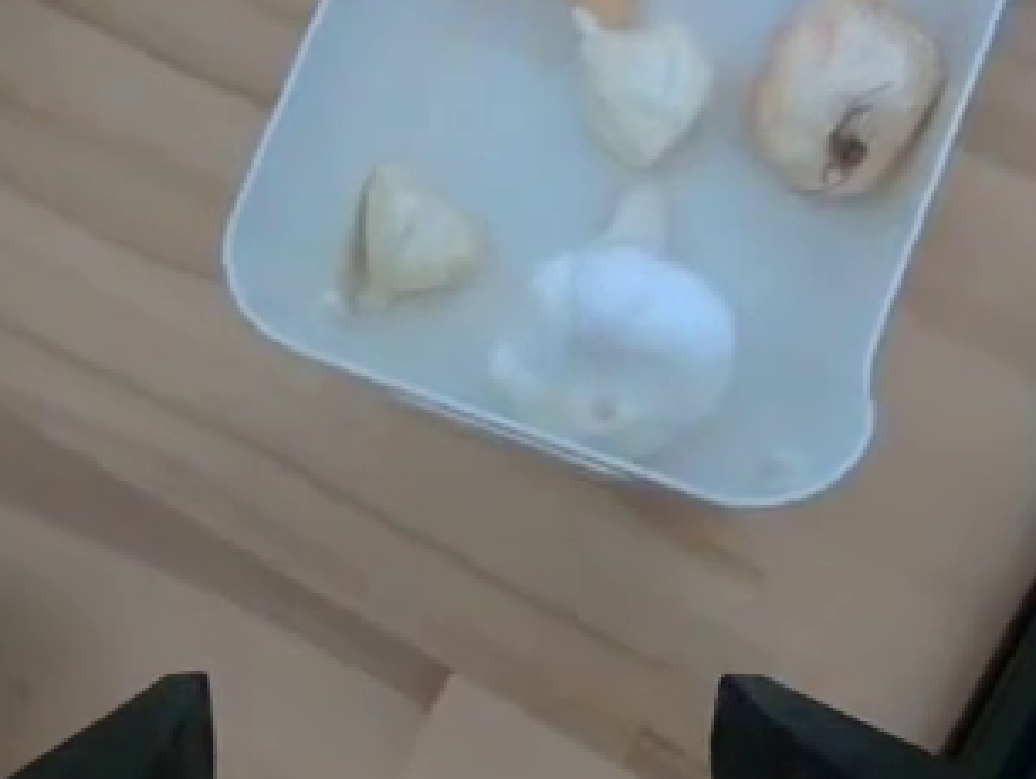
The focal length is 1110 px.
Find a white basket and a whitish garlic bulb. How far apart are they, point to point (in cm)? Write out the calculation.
White basket: at (435, 82), depth: about 30.5 cm
Whitish garlic bulb: at (418, 242), depth: about 29.7 cm
Offset in the image plane: about 4.7 cm
Depth offset = 30.5 - 29.7 = 0.8 cm
Distance = sqrt(offset in the image plane^2 + depth offset^2) = sqrt(4.7^2 + 0.8^2) = 4.8 cm
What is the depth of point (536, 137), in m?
0.305
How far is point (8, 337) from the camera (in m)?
0.334
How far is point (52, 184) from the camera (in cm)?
33.7
